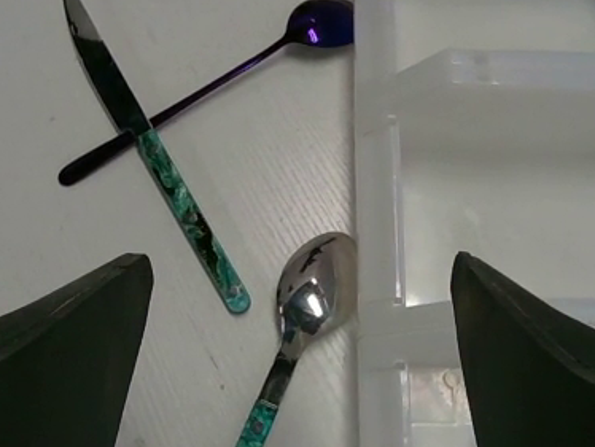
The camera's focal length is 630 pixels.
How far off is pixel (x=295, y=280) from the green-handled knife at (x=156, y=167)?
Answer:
100 millimeters
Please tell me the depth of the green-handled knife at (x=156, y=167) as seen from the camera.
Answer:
351 millimeters
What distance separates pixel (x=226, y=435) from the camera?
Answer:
317 millimeters
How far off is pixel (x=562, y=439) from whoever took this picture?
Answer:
83 millimeters
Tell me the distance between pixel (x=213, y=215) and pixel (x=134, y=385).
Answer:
98 millimeters
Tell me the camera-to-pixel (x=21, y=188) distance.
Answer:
358 millimeters
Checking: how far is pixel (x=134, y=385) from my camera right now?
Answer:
324 millimeters
